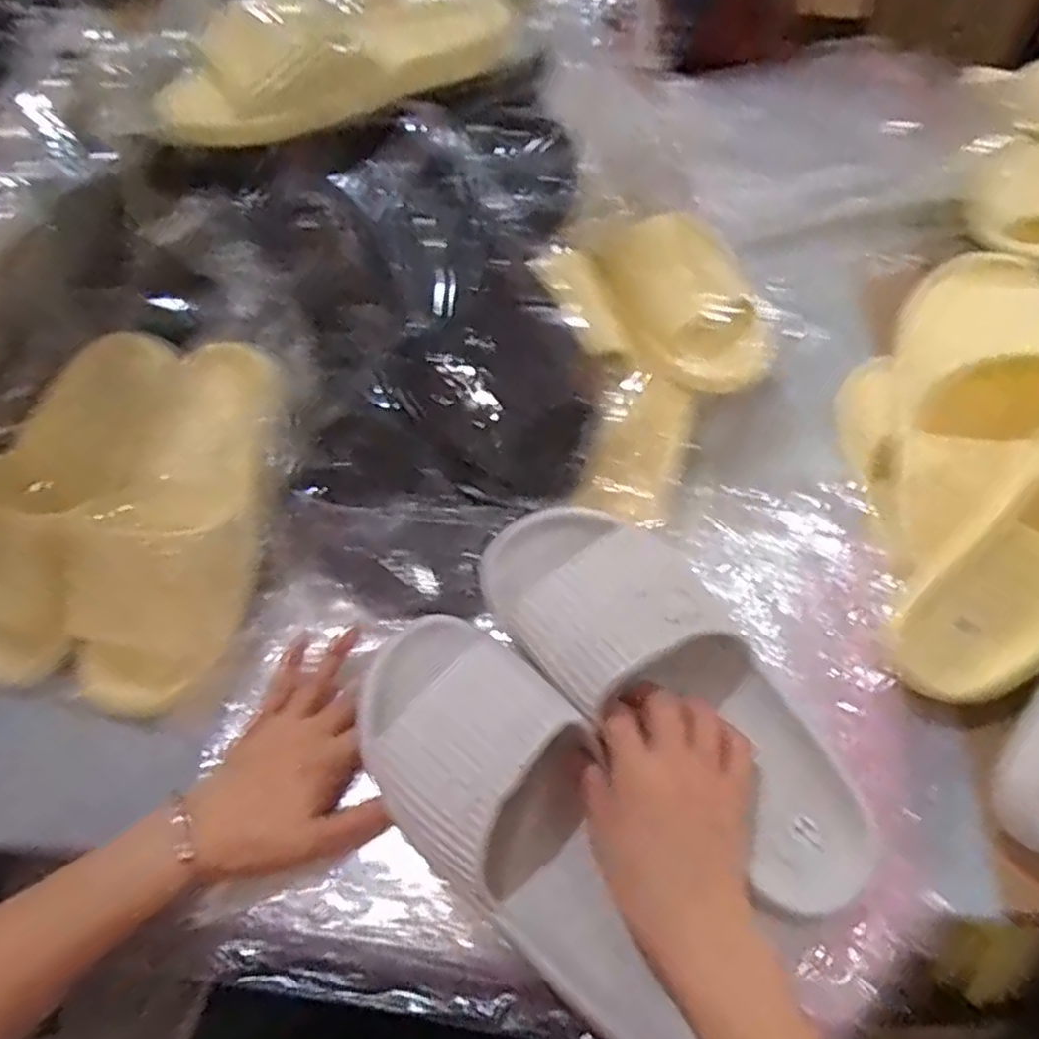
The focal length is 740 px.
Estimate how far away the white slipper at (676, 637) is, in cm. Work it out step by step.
Edges: (516, 520), (868, 879)
True size across the line of sight ≈ 28.1 cm
Size in the image = sqrt((868 - 516)^2 + (879 - 520)^2) = 503 px
Depth = focal length * true size / size in the image = 740 * 28.1 / 503 = 41.3 cm
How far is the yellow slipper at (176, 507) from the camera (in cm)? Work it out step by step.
Edges: (200, 347), (136, 718)
True size across the line of sight ≈ 23.7 cm
Size in the image = sqrt((200 - 136)^2 + (718 - 347)^2) = 376 px
Depth = focal length * true size / size in the image = 740 * 23.7 / 376 = 46.6 cm
